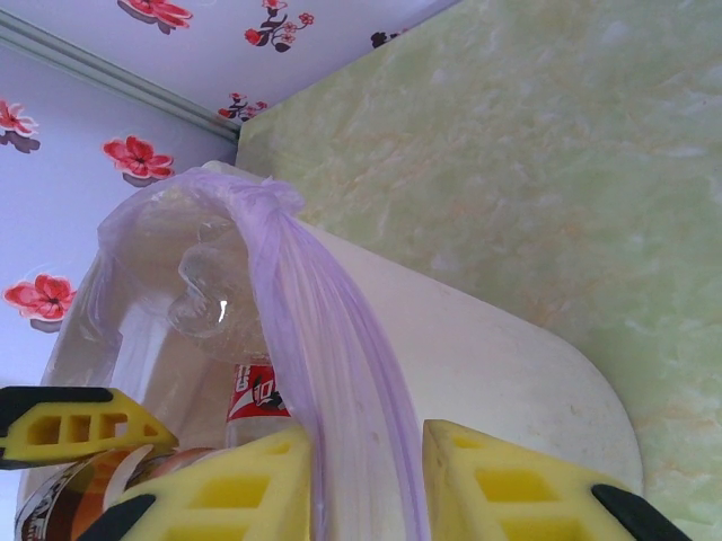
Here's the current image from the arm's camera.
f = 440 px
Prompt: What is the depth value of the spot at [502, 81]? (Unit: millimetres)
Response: ~436mm.

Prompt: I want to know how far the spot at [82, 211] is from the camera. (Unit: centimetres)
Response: ~71cm.

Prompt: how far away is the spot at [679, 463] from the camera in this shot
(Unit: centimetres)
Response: ~28cm.

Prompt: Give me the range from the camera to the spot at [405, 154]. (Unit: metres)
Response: ~0.51m.

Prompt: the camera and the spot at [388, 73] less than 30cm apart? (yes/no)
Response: No.

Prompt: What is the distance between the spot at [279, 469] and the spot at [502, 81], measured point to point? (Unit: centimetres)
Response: ~45cm.

